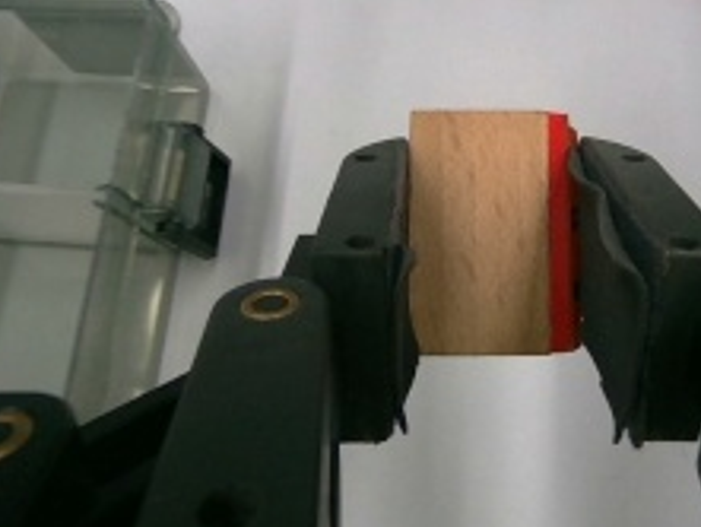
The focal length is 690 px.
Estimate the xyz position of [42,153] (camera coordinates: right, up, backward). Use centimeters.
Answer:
(-8.3, 3.0, -20.1)

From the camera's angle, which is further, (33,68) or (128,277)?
(33,68)

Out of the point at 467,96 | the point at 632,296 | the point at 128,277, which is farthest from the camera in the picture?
the point at 467,96

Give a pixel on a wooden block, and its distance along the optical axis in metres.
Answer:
(483, 233), 0.087 metres

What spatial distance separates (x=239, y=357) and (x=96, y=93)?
0.513 ft

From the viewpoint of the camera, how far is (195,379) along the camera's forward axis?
2.65 inches

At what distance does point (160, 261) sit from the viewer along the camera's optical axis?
171mm

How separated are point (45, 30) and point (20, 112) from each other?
0.03 meters

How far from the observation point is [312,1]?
7.89 inches

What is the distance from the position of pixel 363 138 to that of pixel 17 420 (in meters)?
0.14

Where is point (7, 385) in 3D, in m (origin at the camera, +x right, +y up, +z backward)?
(-0.084, -0.030, -0.187)

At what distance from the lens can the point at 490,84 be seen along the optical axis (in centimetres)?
18.5

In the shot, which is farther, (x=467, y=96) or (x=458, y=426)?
(x=467, y=96)

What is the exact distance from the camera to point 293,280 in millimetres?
80

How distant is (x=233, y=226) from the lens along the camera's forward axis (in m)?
0.19

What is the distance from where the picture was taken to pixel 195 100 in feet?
0.61

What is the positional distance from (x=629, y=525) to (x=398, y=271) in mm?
112

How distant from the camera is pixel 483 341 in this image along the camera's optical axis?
0.09 m
